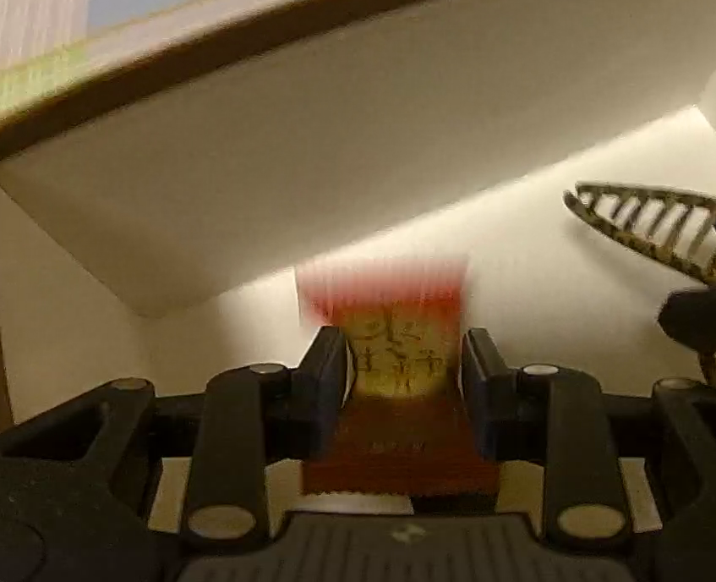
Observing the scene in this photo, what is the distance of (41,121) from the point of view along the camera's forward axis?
0.12 m

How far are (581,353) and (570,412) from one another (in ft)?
0.39

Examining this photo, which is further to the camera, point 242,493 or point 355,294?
point 355,294

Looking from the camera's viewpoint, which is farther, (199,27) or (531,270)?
(199,27)

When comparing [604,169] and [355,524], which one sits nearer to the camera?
[355,524]

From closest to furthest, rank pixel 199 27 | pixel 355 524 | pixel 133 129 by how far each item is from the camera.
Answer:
pixel 355 524
pixel 133 129
pixel 199 27

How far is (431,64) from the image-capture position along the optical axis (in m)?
0.15

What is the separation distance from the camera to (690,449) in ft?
0.25

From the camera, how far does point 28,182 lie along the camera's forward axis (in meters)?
0.13

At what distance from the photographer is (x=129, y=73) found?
116 millimetres

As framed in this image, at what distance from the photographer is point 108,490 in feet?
0.23

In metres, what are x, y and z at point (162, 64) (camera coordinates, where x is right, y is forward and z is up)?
(-0.040, 0.117, 0.044)

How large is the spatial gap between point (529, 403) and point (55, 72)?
0.26 meters

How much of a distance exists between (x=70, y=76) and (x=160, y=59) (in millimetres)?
181

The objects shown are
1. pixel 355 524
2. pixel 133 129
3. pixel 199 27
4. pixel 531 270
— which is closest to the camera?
pixel 355 524

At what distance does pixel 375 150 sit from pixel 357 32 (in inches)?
1.88

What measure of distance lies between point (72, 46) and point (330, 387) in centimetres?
23.8

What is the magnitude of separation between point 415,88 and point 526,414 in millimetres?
89

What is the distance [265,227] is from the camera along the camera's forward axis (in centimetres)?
18.8

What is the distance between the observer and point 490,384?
11.3 centimetres

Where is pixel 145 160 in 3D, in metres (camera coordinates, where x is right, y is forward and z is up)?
(-0.050, 0.138, 0.029)

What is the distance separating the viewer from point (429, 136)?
0.18 m

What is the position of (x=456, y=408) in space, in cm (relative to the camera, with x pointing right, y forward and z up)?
(2.3, 14.9, -2.9)
